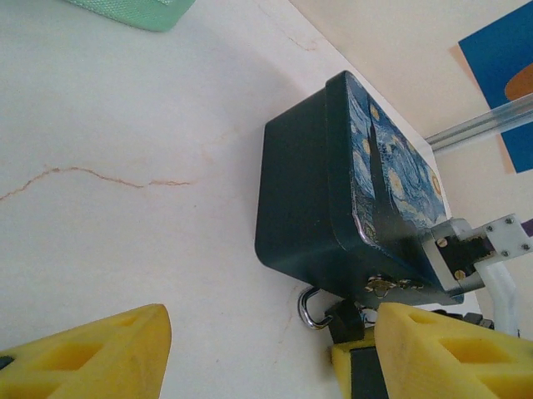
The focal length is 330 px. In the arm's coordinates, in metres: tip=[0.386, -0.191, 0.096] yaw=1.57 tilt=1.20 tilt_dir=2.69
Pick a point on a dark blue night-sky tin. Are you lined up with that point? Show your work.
Dark blue night-sky tin: pixel (310, 192)
Going straight down, the gripper lands at: (136, 341)
Error right in the image ≈ 0.066 m
Error up in the image ≈ 0.084 m
Image right, in the arm's axes = (cos(yaw), sin(yaw)) = (cos(1.57), sin(1.57)) = (0.001, 1.000)
Image up, in the arm's axes = (-sin(yaw), cos(yaw)) = (-1.000, 0.001)
Move = error right × image right + error up × image up = 0.066 × (0.001, 1.000) + 0.084 × (-1.000, 0.001) = (-0.084, 0.066) m
Goal = tip + move = (0.386, -0.191) + (-0.084, 0.066) = (0.302, -0.125) m
Distance to move = √((-0.084)² + 0.066²) = 0.107 m
Lined up (within 0.02 m)? 0.107 ≥ 0.02, so no
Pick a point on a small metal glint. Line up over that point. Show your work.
Small metal glint: pixel (384, 286)
Going straight down, the gripper lands at: (136, 341)
Error right in the image ≈ 0.144 m
Error up in the image ≈ 0.042 m
Image right, in the arm's axes = (cos(yaw), sin(yaw)) = (cos(1.57), sin(1.57)) = (0.001, 1.000)
Image up, in the arm's axes = (-sin(yaw), cos(yaw)) = (-1.000, 0.001)
Move = error right × image right + error up × image up = 0.144 × (0.001, 1.000) + 0.042 × (-1.000, 0.001) = (-0.042, 0.144) m
Goal = tip + move = (0.386, -0.191) + (-0.042, 0.144) = (0.344, -0.047) m
Distance to move = √((-0.042)² + 0.144²) = 0.150 m
Lined up to begin with (within 0.02 m)? 0.150 ≥ 0.02, so no
